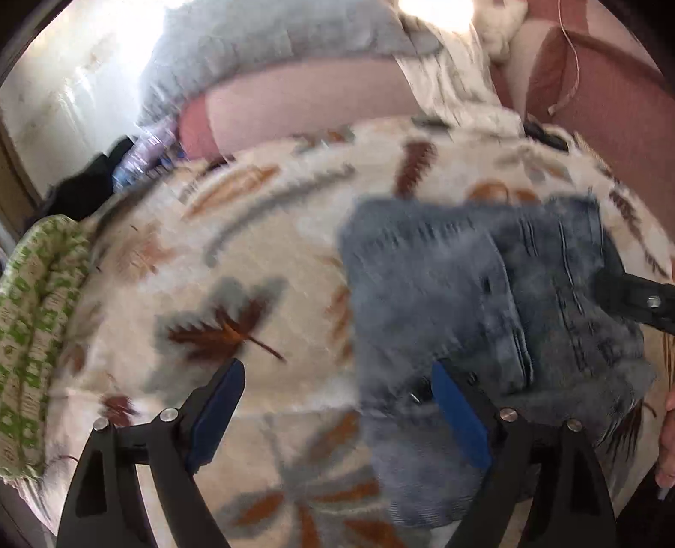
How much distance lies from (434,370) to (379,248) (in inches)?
3.66

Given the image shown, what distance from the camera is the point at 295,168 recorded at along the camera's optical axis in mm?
388

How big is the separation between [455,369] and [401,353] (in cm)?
3.8

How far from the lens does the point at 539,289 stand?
0.121 metres

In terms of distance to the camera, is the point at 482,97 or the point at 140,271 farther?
the point at 482,97

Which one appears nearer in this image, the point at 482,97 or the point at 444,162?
the point at 444,162

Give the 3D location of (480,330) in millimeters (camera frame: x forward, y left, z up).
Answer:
(122, -76, -29)

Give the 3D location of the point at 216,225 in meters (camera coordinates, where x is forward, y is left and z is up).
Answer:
(0.323, 0.161, 0.067)

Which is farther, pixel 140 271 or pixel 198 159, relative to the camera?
pixel 198 159

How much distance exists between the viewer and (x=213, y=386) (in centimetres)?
8.9

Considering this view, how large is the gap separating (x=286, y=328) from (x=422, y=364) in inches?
4.69

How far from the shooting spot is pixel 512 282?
12.9cm

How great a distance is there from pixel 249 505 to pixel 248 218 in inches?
12.02

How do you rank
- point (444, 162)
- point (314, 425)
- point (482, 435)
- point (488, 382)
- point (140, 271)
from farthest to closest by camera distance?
point (444, 162) → point (140, 271) → point (314, 425) → point (488, 382) → point (482, 435)

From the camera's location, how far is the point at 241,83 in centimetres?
41.2

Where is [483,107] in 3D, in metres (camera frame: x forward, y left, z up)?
(0.383, -0.287, 0.334)

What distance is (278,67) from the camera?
40.4cm

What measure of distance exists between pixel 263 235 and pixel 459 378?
254 mm

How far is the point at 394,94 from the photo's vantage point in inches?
17.22

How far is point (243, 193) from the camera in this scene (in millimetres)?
365

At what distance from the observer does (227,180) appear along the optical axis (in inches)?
16.26

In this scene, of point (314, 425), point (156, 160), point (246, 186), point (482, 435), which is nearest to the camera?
point (482, 435)

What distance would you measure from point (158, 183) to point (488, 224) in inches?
22.50
